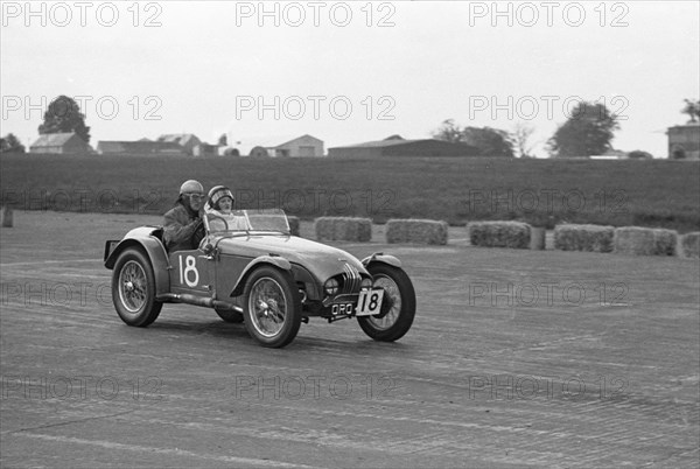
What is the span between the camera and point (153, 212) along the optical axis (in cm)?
4450

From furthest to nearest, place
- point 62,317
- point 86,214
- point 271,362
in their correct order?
point 86,214
point 62,317
point 271,362

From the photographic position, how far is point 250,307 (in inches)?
439

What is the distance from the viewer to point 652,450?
718cm

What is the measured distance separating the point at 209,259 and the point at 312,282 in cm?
144

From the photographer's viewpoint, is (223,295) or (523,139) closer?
(223,295)

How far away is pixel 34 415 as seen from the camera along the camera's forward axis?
25.8 ft

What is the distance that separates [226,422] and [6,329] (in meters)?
5.17

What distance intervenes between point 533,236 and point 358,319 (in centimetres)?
1816

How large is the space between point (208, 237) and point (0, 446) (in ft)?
17.3

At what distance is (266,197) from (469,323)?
33.7 metres

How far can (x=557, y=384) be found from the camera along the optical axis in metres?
9.48

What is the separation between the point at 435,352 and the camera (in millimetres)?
11016

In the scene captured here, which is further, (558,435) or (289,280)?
(289,280)

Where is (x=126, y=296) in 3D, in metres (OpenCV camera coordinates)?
(-2.44, 0.68, 12.65)

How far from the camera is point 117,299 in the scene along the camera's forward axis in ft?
41.4

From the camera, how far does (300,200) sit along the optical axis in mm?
47375

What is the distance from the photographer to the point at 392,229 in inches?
1217

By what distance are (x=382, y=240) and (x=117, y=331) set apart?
67.5 ft

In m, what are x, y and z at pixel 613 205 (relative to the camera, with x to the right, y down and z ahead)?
(10.16, -1.10, 44.75)

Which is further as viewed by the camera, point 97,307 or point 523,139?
point 523,139

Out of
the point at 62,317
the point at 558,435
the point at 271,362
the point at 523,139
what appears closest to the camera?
the point at 558,435

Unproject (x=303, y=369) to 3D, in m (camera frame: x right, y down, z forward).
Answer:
(-0.39, 1.15, 9.88)
